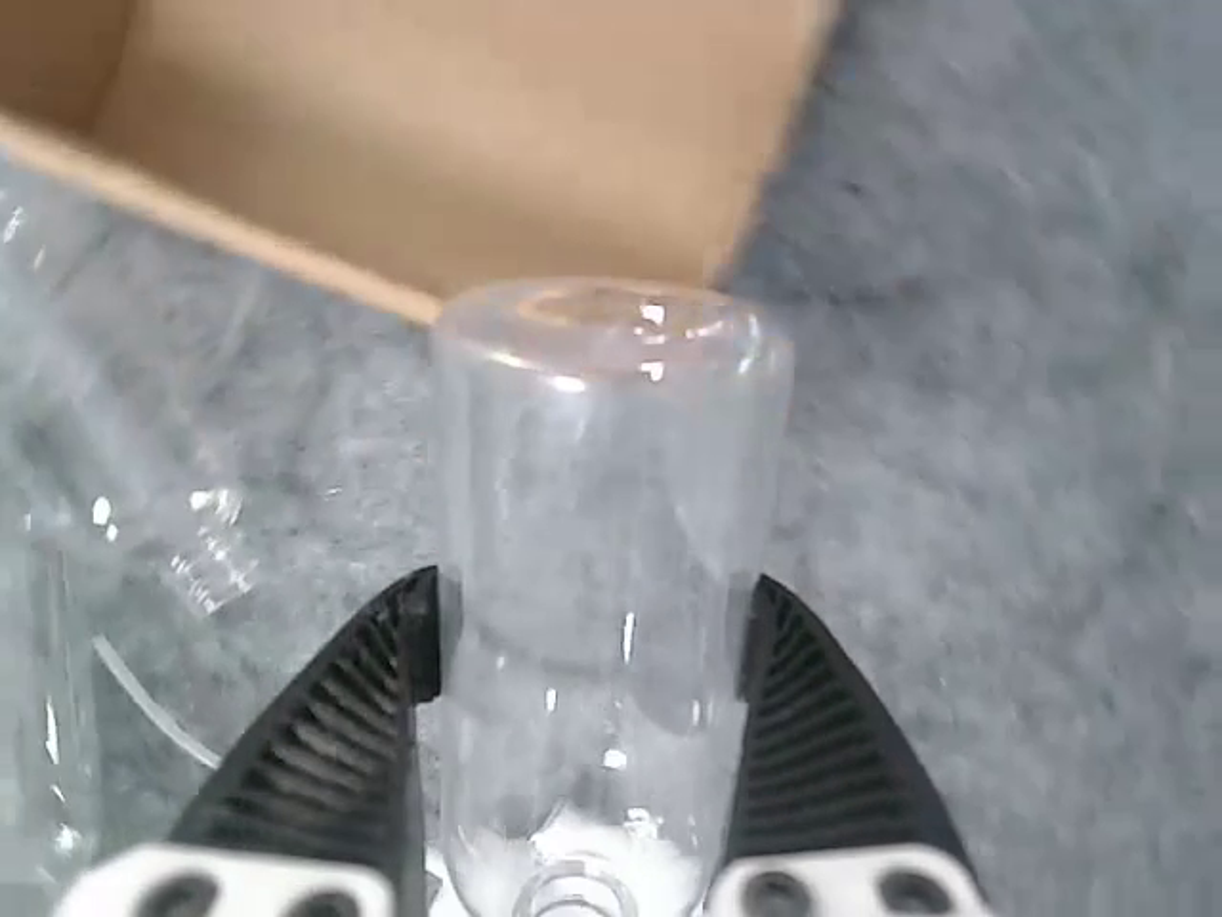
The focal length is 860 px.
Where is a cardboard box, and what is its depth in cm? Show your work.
Position in the image: (480, 115)
Opposite edges: (90, 149), (781, 149)
Span in the image = 781 - 90 = 691 px
Real span ≈ 17.4 cm
Distance = focal length × real span / span in the image = 860 × 17.4 / 691 = 21.7 cm
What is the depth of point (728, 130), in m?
0.206
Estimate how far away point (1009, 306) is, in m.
0.204
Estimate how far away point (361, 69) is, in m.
0.212
